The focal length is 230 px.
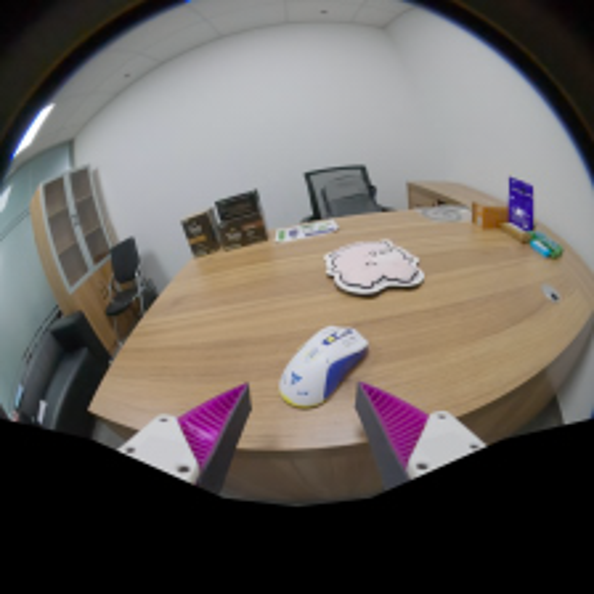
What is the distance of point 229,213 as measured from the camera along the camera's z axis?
2.245 feet

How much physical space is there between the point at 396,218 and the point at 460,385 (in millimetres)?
639

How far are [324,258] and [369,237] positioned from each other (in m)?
0.173

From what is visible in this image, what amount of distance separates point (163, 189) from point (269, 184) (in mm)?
1010

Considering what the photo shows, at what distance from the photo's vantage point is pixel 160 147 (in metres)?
1.469

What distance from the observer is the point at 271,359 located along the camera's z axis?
307 millimetres

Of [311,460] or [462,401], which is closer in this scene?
[462,401]

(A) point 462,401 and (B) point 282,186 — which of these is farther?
(B) point 282,186

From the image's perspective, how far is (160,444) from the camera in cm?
6.9

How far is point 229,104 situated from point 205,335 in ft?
6.295

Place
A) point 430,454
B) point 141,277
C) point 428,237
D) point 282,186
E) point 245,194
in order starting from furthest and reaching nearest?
point 141,277, point 282,186, point 245,194, point 428,237, point 430,454

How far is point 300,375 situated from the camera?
0.245m

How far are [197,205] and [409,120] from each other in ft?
6.559

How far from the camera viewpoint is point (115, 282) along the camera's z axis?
1846mm

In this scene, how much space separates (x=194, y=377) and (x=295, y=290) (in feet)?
0.800

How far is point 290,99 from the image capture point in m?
1.313

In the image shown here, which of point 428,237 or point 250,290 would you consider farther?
point 428,237

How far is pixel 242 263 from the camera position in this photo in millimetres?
613

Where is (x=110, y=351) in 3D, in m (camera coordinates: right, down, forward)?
(-1.775, 0.522, 1.594)

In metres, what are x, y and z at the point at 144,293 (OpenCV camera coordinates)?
(-1.576, -0.034, 2.016)

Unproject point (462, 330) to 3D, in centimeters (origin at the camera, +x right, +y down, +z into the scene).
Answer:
(23.4, 4.8, 26.5)

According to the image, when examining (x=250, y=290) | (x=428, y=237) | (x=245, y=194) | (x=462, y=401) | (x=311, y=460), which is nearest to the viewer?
(x=462, y=401)

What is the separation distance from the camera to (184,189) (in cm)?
172.1
